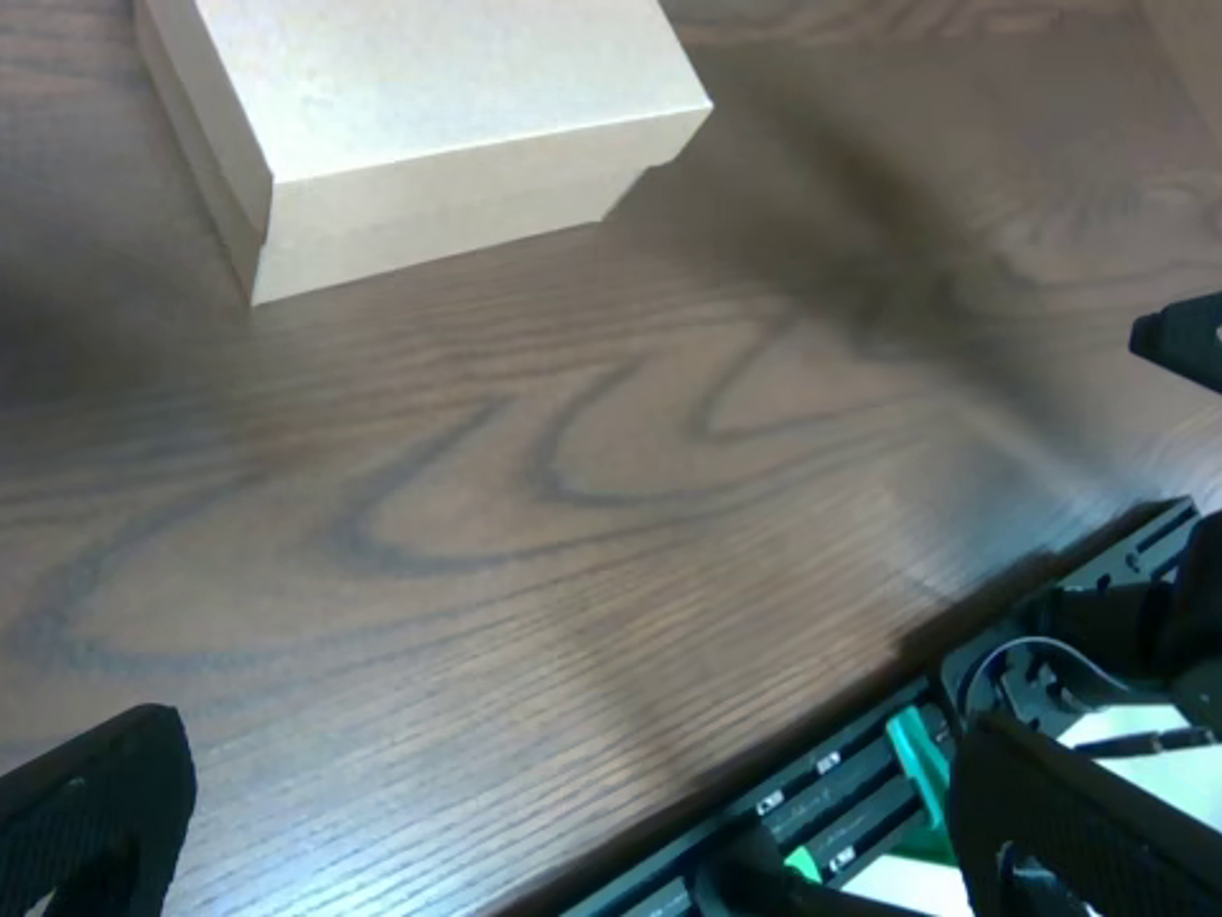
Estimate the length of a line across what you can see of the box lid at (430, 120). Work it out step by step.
True size ≈ 20.4 cm
Edge pixels: (199, 120), (701, 120)
Size in the image = 701 - 199 = 502 px
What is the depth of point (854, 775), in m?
0.390
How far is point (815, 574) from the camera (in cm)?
43.8
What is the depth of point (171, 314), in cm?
33.6
